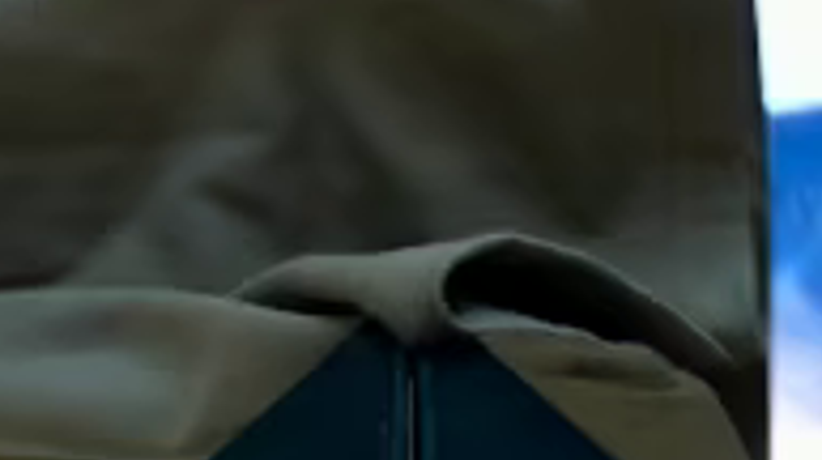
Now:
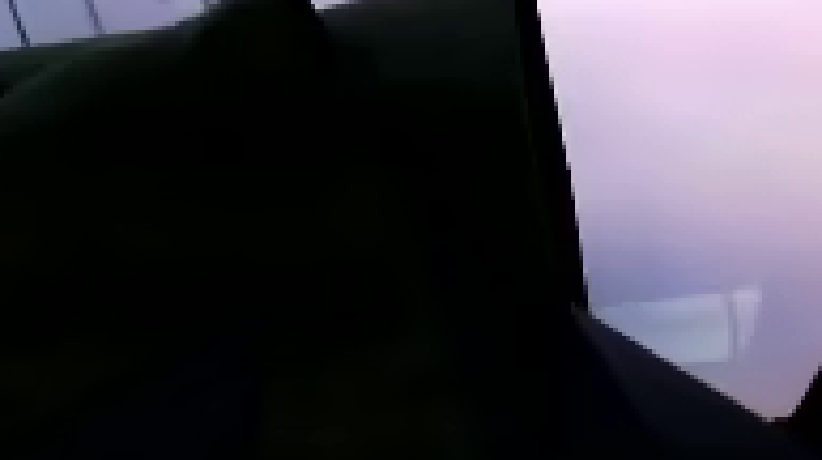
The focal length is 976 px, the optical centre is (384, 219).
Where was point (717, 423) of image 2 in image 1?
on the gripper
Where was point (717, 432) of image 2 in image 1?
on the gripper
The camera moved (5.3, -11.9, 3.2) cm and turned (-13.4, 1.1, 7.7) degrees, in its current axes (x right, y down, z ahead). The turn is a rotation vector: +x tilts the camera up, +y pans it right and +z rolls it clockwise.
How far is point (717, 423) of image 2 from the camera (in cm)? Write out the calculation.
Match in image 1: it moves with the camera, so can't triangulate
Estimated depth ≈ 11.9 cm
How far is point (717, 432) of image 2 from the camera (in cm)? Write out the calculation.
Match in image 1: it moves with the camera, so can't triangulate
Estimated depth ≈ 11.6 cm
